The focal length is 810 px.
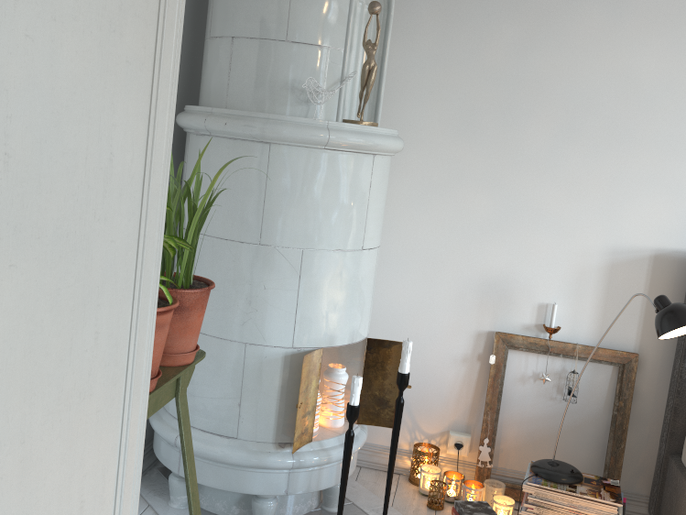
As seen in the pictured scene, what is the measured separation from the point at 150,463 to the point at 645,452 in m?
1.86

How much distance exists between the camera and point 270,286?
251 cm

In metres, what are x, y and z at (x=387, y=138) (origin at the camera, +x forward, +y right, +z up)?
(2.58, 0.14, 0.38)

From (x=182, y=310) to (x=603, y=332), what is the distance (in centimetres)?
194

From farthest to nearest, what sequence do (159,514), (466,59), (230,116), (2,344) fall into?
(466,59), (159,514), (230,116), (2,344)

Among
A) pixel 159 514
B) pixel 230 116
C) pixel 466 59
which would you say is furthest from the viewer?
pixel 466 59

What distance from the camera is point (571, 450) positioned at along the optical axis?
319 cm

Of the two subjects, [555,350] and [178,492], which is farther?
[555,350]

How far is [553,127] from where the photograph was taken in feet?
10.00

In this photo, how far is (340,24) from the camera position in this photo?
2478 millimetres

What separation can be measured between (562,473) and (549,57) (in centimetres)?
149

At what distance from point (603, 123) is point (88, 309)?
2.61m

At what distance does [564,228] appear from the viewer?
10.1 feet

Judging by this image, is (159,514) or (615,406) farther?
(615,406)

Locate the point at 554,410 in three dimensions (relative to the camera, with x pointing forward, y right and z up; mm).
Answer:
(3181, 817, -588)

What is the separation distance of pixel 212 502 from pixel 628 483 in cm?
159

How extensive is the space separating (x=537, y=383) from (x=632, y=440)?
1.34 feet

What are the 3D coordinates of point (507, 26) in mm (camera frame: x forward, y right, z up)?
(3027, 615, 863)

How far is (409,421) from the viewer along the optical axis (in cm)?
328

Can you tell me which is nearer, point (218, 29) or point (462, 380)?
point (218, 29)

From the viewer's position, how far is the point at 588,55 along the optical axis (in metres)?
2.99

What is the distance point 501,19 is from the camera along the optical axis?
3027mm

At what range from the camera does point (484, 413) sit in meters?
3.17
